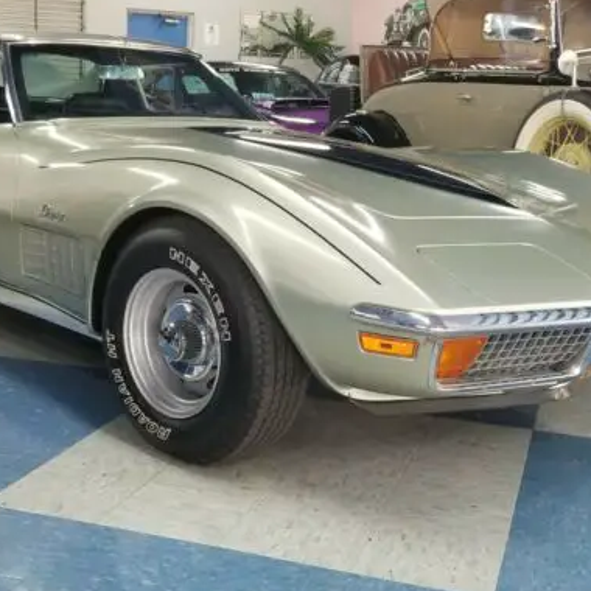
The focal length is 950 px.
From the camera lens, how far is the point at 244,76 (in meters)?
10.6

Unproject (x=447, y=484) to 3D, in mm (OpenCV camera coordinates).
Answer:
(434, 542, 2770)

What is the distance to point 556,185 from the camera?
3.21 meters

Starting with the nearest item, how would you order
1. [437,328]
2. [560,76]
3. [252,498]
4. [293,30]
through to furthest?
[437,328] → [252,498] → [560,76] → [293,30]

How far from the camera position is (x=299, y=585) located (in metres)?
2.15

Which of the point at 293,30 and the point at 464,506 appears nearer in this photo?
the point at 464,506

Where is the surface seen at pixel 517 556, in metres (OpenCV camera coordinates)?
(0.54, 0.63, 2.36)

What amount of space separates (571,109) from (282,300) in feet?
10.1

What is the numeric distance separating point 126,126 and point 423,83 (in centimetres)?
310

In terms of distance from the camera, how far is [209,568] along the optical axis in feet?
7.20

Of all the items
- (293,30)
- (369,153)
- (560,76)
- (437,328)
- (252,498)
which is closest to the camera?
(437,328)

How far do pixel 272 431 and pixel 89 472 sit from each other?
22.0 inches

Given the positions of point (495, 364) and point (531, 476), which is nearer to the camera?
point (495, 364)

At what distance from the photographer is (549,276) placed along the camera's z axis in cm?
246

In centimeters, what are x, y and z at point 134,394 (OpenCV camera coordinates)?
(-48, 29, 280)

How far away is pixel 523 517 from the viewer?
102 inches

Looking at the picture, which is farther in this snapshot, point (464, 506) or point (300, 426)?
point (300, 426)

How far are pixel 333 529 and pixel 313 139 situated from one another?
1.41 meters

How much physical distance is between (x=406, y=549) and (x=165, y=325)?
0.91m

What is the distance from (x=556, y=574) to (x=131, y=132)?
1.96m

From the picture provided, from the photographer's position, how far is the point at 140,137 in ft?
9.96

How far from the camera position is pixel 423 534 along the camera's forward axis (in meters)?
2.45

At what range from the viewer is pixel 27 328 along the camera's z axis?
4.17 meters
